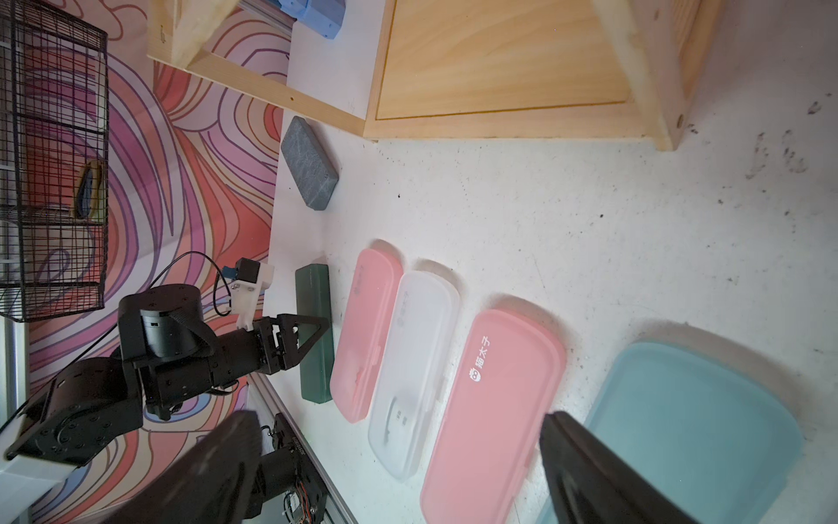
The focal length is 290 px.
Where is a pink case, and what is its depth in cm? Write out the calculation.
Position in the image: (379, 271)
Edges: (344, 416), (383, 252)
Size in the image = √((383 − 344)² + (416 − 252)²) = 169 px
Real size ≈ 22.1 cm
Depth = focal length × real size ÷ size in the image = 290 × 22.1 ÷ 169 = 37.9 cm
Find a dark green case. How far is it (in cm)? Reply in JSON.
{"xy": [312, 275], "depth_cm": 46.4}
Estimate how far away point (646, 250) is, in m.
0.187
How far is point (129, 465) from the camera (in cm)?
61.8
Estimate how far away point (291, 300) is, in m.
0.578
